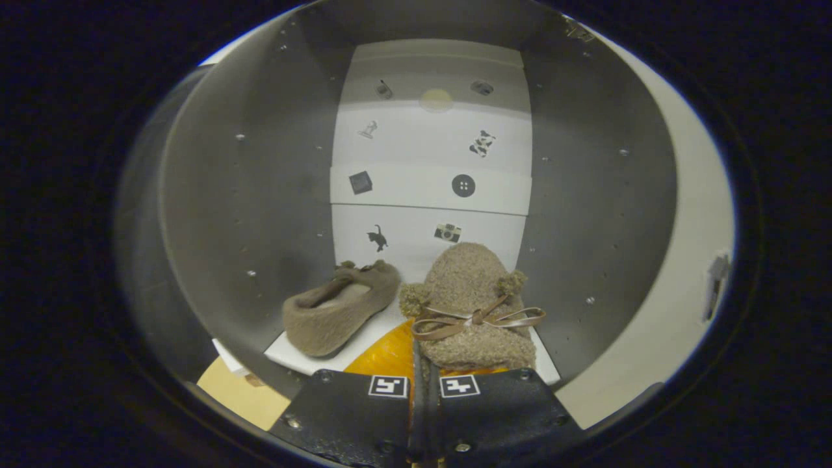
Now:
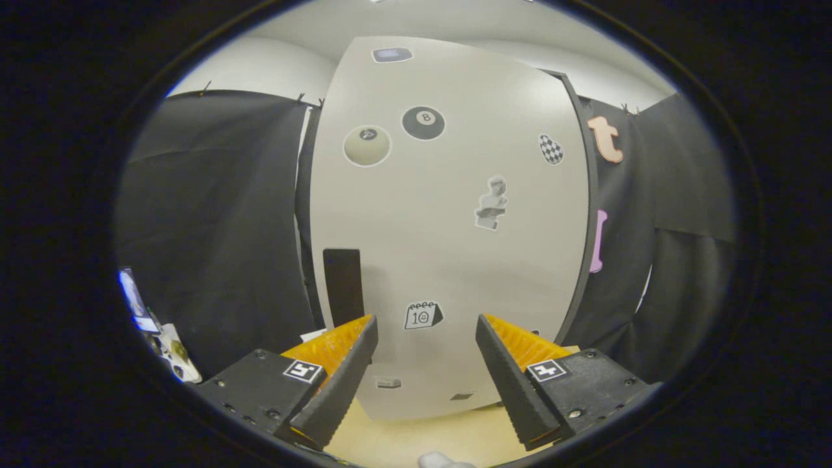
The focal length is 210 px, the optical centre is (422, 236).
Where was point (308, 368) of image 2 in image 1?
on the gripper
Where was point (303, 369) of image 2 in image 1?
on the gripper
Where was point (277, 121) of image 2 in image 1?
out of view
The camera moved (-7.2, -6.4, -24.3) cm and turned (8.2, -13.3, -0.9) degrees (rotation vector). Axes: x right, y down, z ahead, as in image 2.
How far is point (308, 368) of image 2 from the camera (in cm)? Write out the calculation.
Same point in image 1: it moves with the camera, so can't triangulate
Depth ≈ 6.8 cm
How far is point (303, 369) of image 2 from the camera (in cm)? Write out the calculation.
Same point in image 1: it moves with the camera, so can't triangulate
Depth ≈ 6.6 cm
